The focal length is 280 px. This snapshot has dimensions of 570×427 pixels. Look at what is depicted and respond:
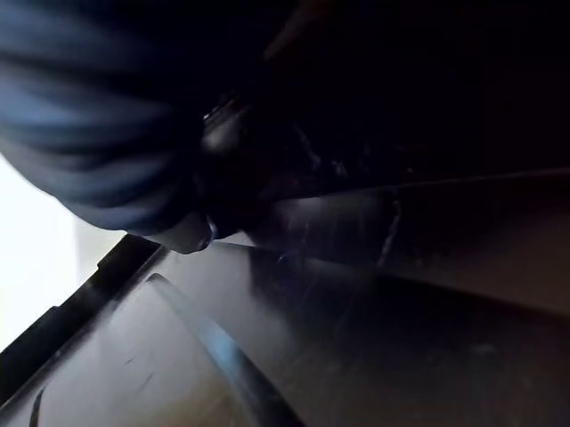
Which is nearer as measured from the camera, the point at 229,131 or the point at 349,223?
the point at 349,223

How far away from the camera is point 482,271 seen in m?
0.047

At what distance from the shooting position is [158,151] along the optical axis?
65mm

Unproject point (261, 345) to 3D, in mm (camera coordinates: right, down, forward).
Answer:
(-3, 30, 72)

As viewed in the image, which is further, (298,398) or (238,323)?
(238,323)

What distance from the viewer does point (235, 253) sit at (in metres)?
0.109

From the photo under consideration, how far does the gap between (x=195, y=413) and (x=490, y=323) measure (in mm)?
70

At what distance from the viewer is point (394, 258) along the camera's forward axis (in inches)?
2.38

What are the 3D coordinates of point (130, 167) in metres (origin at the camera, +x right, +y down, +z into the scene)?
(-0.032, -0.014, 0.065)

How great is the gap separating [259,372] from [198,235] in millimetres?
55

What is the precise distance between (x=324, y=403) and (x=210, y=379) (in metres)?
0.034

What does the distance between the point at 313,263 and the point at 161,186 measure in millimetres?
45

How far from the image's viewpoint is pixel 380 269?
2.42 inches

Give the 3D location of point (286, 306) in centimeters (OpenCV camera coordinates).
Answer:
(0.4, 2.1, 7.4)

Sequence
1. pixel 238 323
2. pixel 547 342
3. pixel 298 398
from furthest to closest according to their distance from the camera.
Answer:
1. pixel 238 323
2. pixel 298 398
3. pixel 547 342

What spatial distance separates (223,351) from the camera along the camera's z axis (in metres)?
0.081

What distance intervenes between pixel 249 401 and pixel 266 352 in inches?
0.43

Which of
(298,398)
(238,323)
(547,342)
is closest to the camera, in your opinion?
(547,342)

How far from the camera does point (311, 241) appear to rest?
82mm

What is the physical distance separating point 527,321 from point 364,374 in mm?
29

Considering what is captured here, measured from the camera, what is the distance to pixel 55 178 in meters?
0.063

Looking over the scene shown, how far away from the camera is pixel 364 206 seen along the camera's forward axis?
0.244 ft

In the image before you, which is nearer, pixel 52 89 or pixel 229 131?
pixel 52 89
